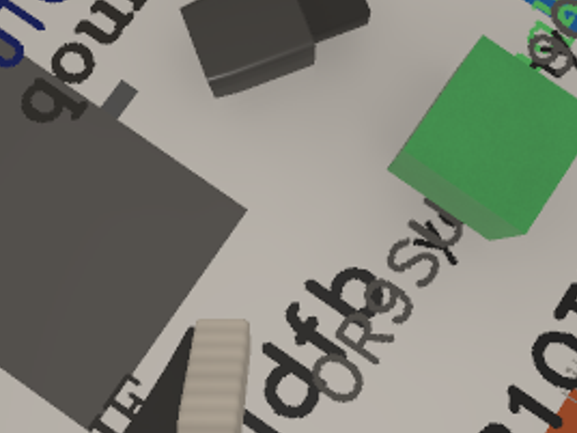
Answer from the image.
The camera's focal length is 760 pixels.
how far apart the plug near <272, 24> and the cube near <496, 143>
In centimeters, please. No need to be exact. 6 centimeters
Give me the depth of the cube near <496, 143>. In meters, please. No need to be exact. 0.16 meters
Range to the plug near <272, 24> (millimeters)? 178 millimeters
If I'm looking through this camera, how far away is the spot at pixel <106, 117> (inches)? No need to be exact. 8 inches
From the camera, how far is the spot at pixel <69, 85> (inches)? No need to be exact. 8 inches
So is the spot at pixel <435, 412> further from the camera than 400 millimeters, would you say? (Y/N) N
